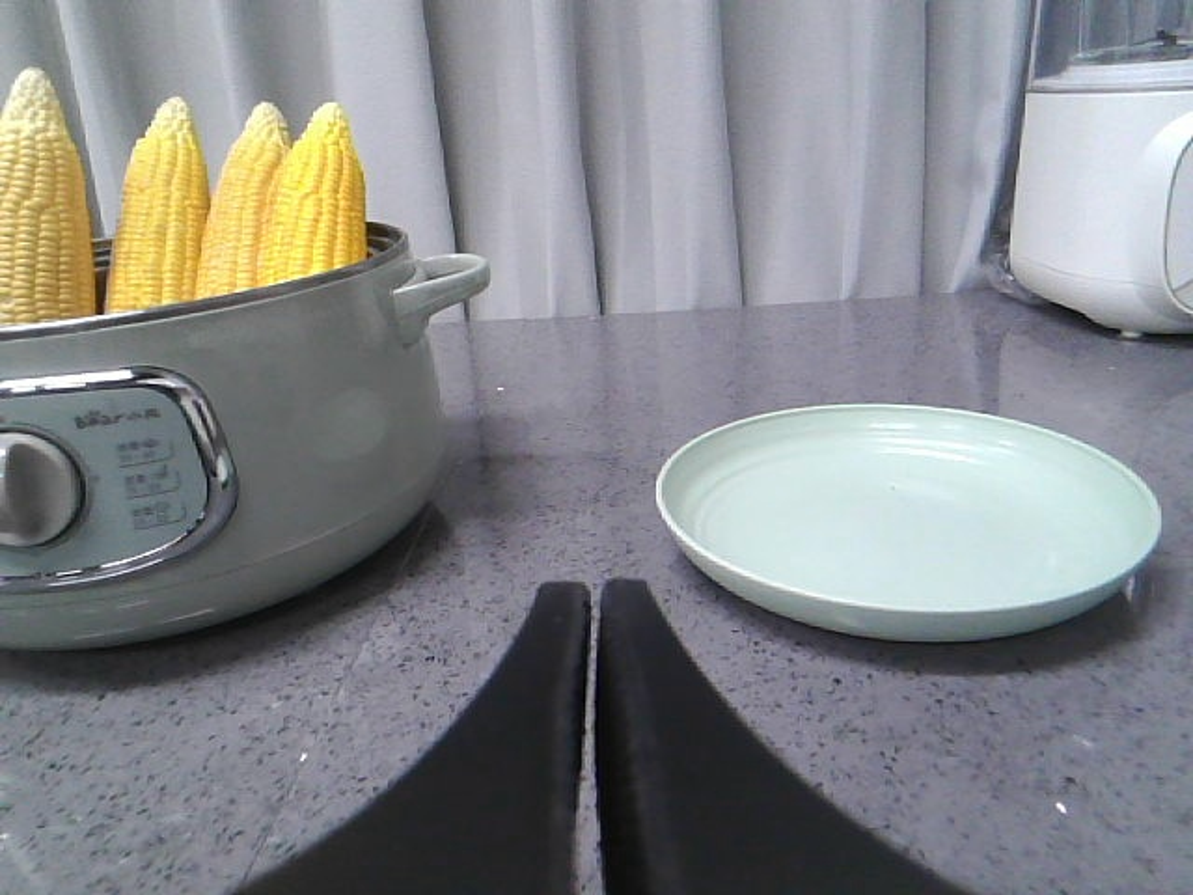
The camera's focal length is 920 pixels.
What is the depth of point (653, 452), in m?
0.523
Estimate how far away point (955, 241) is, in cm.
80.5
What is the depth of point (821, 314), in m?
0.786
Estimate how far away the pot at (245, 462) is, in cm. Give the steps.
Real span: about 12.0 cm
Opposite edges: (200, 301), (284, 597)
Apparent span = sqrt((284 - 200)^2 + (597 - 301)^2) = 308 px
Depth = focal length * real span / apparent span = 920 * 12.0 / 308 = 35.8 cm
